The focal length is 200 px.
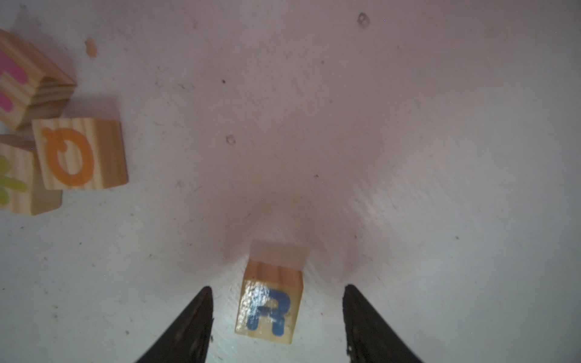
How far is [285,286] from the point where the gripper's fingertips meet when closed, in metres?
0.004

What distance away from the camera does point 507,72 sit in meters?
0.093

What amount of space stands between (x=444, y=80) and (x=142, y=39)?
0.144 meters

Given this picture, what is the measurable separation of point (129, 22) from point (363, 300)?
156mm

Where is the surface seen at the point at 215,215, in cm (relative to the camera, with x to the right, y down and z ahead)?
(-3.6, 1.7, 10.8)

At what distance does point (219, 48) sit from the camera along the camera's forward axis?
0.316 feet

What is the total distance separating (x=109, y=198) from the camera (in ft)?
0.357

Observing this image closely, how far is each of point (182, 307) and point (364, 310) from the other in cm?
10.0

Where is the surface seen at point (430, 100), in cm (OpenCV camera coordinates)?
(7.0, -3.6, 9.6)

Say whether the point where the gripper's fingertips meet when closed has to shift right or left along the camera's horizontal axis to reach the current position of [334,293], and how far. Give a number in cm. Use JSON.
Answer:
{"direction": "right", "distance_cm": 2.8}

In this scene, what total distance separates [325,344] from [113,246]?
0.428 ft

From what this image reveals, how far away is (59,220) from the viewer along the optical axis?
0.112 m

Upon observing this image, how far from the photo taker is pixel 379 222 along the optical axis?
0.105 metres

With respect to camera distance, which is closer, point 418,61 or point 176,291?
point 418,61

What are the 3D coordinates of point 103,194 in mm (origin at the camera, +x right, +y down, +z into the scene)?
(-96, 7, 109)

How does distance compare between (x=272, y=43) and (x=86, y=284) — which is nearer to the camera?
(x=272, y=43)

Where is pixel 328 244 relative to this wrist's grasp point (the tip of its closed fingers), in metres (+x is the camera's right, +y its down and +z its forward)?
(0.024, -0.019, 0.013)

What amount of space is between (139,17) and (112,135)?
0.053 m

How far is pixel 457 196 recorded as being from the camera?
0.101 m

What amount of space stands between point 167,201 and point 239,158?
0.045 m

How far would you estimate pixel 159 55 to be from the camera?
0.098 meters

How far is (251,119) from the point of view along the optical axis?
101 mm

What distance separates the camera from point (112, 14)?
96 millimetres

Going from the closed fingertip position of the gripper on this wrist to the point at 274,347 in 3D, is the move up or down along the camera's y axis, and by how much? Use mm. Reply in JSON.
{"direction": "down", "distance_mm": 40}
